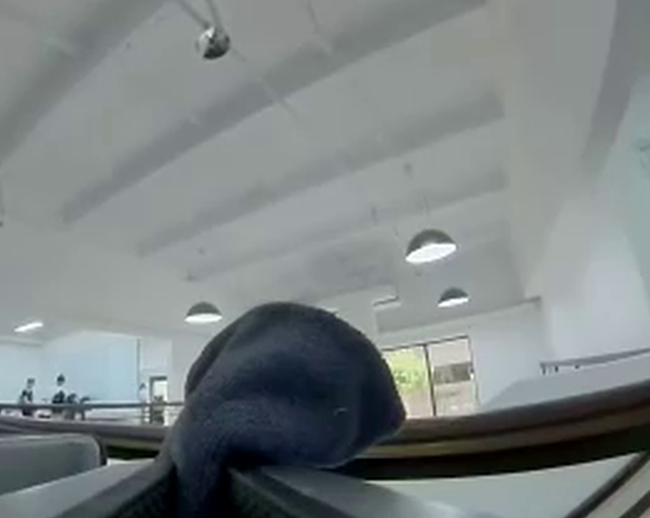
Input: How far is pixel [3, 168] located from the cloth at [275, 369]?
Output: about 5.36 metres
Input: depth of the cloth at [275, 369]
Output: about 0.11 metres
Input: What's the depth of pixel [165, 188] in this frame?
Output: about 4.90 metres
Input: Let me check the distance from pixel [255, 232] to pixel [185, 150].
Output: about 2.23 metres
